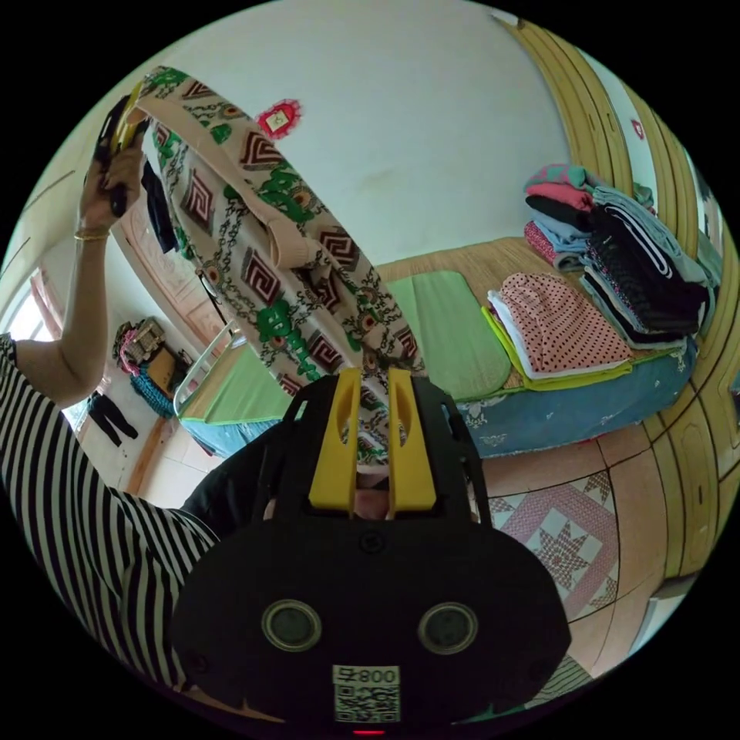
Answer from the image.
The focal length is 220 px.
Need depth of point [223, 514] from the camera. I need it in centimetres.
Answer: 33.9
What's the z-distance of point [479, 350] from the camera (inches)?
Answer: 22.3
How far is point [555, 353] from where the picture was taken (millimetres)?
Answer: 405
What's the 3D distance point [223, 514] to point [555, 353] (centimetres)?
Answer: 82.7
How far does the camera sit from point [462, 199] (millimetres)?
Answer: 916
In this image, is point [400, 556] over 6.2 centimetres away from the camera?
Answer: Nope
